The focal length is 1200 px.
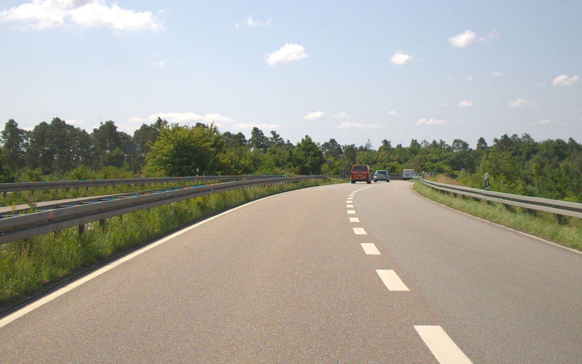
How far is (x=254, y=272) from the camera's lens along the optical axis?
16896 mm

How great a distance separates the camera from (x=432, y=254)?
20.6 metres

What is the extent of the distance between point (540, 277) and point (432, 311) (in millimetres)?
4579

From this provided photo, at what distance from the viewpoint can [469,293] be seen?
14476 mm

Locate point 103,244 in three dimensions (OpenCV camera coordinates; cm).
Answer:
(-286, 94, 1839)

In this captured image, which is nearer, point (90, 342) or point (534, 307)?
point (90, 342)

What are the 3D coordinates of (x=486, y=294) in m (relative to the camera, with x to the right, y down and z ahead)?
(2.35, 1.34, 14.47)

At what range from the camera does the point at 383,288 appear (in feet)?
48.7

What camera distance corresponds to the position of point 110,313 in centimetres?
1216

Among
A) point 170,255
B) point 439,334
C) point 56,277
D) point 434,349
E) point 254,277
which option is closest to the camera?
point 434,349

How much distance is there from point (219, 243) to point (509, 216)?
43.4 feet

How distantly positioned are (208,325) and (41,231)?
4.68 m

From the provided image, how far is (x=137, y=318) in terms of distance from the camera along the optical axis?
1181cm

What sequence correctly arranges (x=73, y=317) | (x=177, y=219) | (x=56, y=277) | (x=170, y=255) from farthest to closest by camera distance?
(x=177, y=219)
(x=170, y=255)
(x=56, y=277)
(x=73, y=317)

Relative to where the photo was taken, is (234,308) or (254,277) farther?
(254,277)

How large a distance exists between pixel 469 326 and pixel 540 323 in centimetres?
86

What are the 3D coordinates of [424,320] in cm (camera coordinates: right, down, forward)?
(131, 135, 1187)

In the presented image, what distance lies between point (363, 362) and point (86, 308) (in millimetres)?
4190

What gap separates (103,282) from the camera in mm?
15175

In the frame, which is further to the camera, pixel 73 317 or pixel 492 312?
pixel 492 312

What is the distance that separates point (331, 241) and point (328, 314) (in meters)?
11.4

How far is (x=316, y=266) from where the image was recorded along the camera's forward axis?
18054 mm

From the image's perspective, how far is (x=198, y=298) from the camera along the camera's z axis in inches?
531
